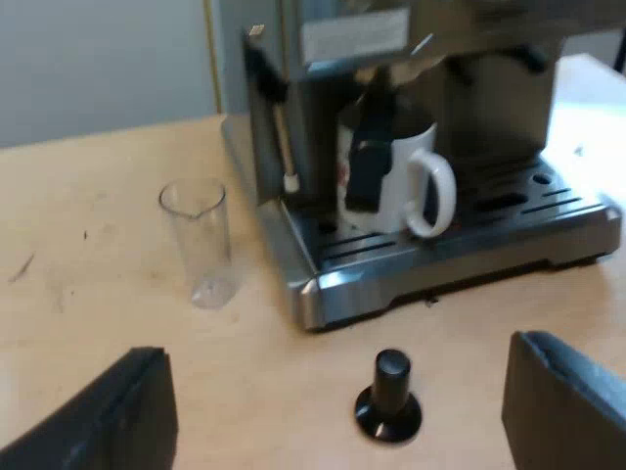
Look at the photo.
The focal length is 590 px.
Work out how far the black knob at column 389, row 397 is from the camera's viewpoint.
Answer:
40.7 centimetres, roughly.
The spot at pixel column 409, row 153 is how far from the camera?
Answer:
46.3 centimetres, roughly.
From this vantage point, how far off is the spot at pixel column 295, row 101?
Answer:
48.3 centimetres.
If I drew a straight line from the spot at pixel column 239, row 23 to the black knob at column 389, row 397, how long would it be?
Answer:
The distance is about 29.8 centimetres.
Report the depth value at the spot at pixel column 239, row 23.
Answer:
Depth: 45.3 centimetres.
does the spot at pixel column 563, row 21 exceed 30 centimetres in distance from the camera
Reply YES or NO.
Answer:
YES
